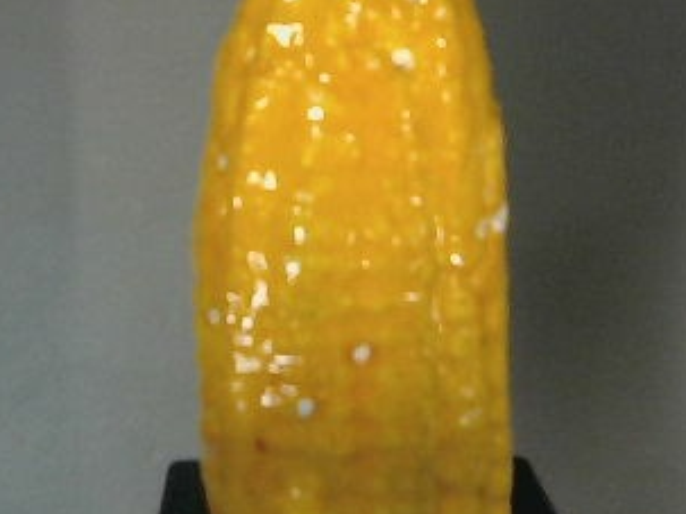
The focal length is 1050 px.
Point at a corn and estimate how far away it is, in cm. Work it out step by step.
Location: (352, 177)
Endpoints: (198, 284), (506, 278)
Span in pixels = √((506 − 198)² + (284 − 278)²) = 308 px
Real span ≈ 4.2 cm
Depth = focal length × real span / span in pixels = 1050 × 4.2 / 308 = 14.3 cm
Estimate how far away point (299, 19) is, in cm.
13.9
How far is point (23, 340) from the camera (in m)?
0.23
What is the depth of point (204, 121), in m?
0.23
